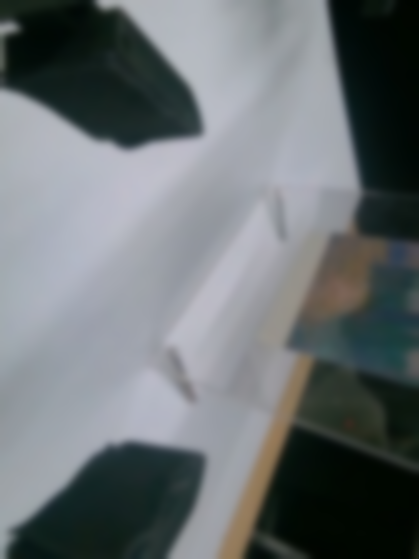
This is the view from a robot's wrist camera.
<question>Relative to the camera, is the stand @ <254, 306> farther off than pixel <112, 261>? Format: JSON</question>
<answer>{"value": true}</answer>
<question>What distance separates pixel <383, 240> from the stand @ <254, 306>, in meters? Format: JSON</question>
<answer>{"value_m": 0.124}</answer>
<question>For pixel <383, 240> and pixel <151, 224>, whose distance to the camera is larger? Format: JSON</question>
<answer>{"value": "pixel <383, 240>"}</answer>
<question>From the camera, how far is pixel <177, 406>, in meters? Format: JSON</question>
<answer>{"value_m": 0.308}</answer>
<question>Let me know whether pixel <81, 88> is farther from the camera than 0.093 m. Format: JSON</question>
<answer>{"value": false}</answer>
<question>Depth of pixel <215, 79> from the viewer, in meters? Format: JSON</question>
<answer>{"value_m": 0.321}</answer>
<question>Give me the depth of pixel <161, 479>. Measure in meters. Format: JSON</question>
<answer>{"value_m": 0.084}</answer>
